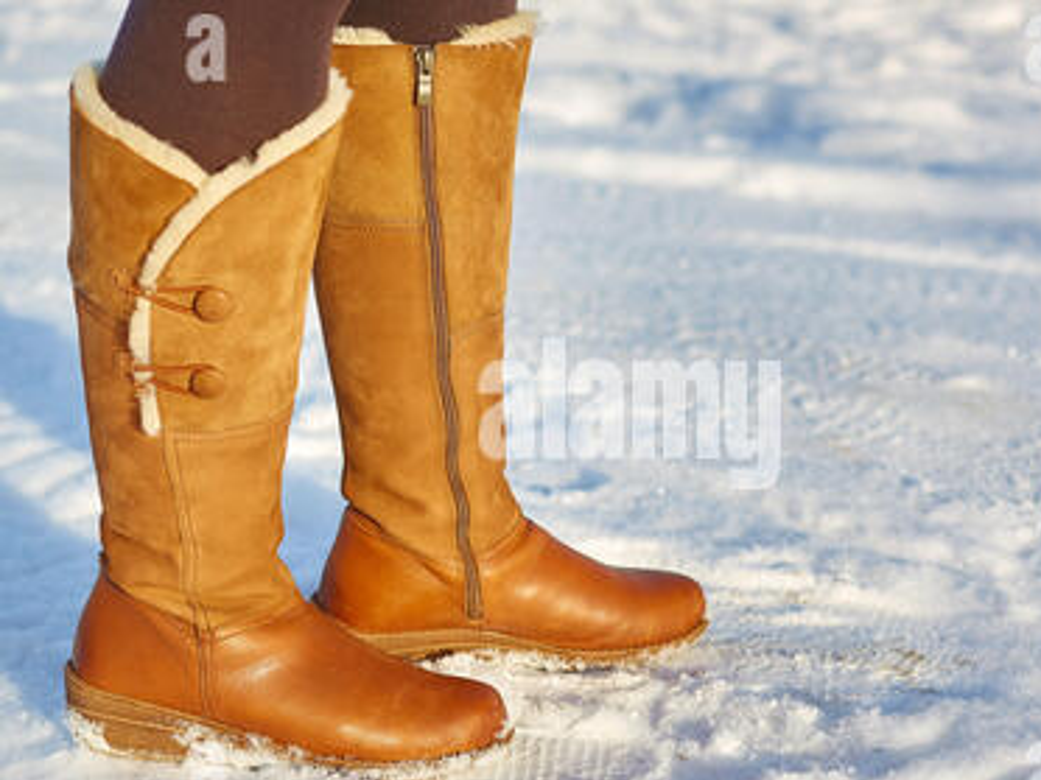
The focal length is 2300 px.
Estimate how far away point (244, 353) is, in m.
1.33
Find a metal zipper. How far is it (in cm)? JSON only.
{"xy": [443, 317], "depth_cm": 146.4}
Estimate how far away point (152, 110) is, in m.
1.26
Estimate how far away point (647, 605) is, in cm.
157.5
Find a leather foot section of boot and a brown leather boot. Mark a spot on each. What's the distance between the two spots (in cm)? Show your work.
Leather foot section of boot: pixel (267, 691), depth ≈ 138.8 cm
Brown leather boot: pixel (216, 465), depth ≈ 134.6 cm
Difference in the image plane ≈ 13.9 cm
Depth difference = 138.8 - 134.6 = 4.2 cm
Total distance = √(difference in the image plane² + depth difference²) = √(13.9² + 4.2²) = 14.5 cm
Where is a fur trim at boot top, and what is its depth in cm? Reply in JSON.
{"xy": [194, 205], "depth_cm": 127.2}
